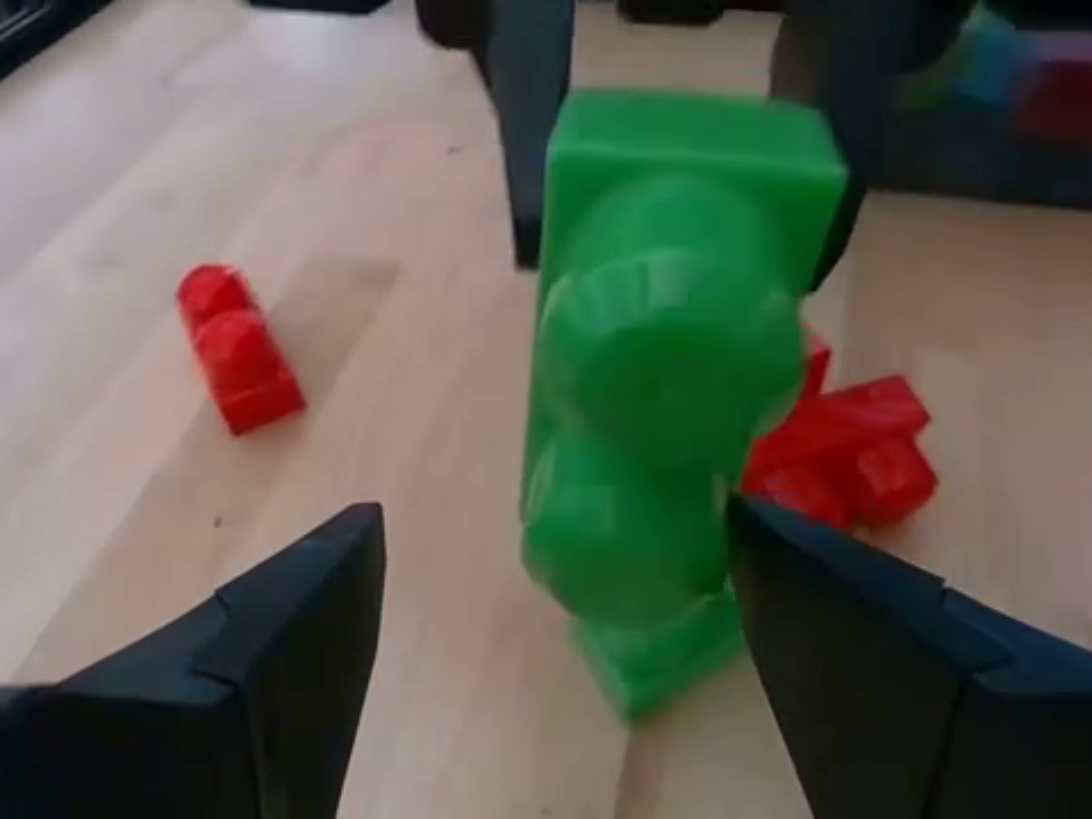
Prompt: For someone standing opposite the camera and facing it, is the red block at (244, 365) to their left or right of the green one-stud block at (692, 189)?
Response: right

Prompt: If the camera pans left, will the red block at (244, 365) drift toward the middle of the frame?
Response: yes

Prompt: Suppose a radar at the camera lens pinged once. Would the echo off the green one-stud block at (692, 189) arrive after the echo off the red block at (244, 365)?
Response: no

